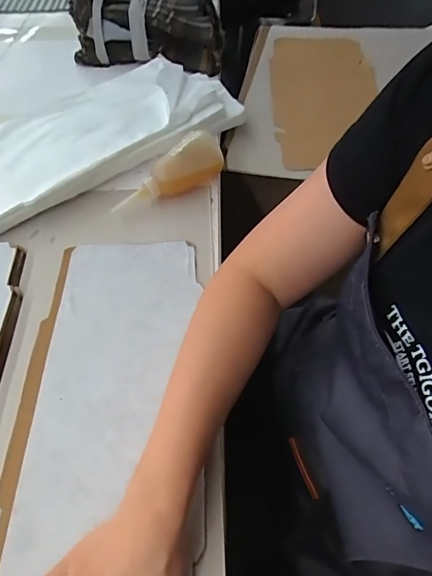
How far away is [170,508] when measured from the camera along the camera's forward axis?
1.064 ft

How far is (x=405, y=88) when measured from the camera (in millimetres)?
285

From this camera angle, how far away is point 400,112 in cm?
28.3

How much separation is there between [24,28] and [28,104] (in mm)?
196

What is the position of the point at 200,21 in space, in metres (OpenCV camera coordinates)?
(-0.030, -0.497, 0.795)

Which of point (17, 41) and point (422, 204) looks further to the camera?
point (17, 41)

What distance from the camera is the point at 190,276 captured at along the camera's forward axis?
52.5 cm

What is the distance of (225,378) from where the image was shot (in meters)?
0.382

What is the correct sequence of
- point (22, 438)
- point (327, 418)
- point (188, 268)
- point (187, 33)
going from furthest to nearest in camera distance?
point (187, 33)
point (188, 268)
point (22, 438)
point (327, 418)

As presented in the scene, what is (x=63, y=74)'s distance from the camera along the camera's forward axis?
3.013 ft

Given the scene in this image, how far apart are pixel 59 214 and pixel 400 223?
0.466 meters

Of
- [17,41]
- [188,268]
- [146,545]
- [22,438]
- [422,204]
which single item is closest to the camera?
[422,204]

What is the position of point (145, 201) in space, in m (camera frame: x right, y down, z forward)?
(-0.101, -0.123, 0.604)

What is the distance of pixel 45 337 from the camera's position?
0.484 m

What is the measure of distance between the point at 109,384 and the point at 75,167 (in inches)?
12.53

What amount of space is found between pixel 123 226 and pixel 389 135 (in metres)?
0.394

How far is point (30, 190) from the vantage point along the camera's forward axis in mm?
572

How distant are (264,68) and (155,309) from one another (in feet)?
2.043

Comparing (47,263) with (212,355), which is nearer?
(212,355)

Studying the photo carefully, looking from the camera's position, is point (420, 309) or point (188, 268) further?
point (188, 268)

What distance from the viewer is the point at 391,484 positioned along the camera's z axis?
28.1cm

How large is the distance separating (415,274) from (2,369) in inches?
16.14

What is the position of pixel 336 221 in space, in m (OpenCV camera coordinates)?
(0.096, -0.053, 0.344)
